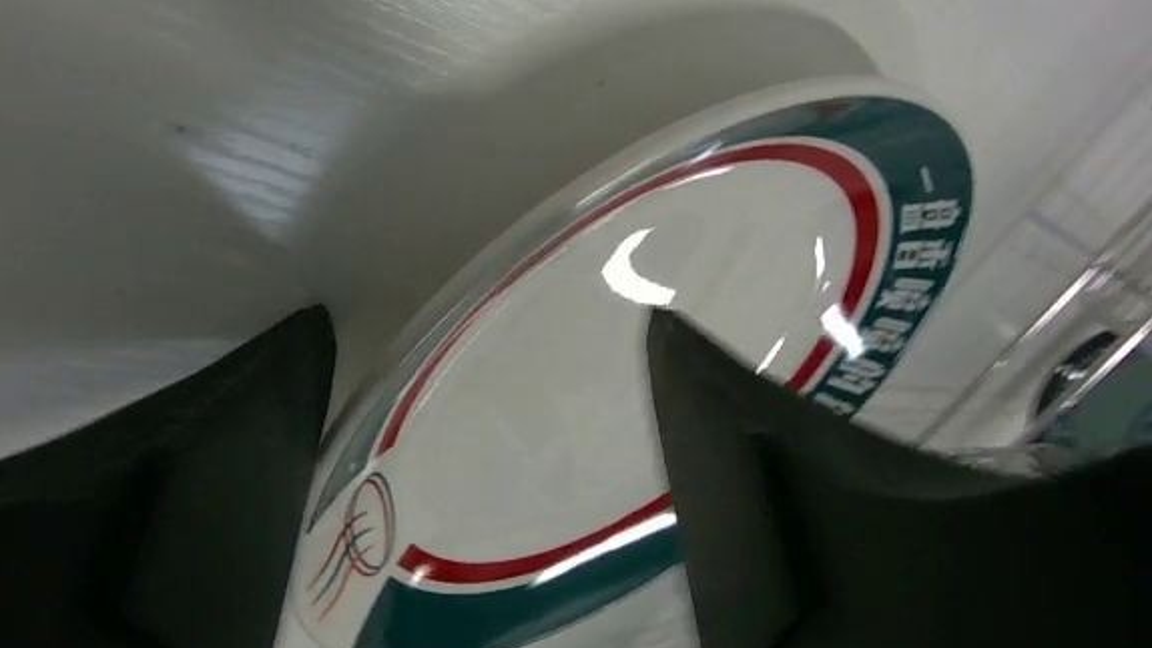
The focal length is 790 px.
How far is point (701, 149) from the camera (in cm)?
15.3
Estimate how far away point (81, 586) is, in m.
0.065
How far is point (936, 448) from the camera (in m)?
0.443
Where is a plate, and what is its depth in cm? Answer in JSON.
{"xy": [486, 508], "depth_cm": 19.9}
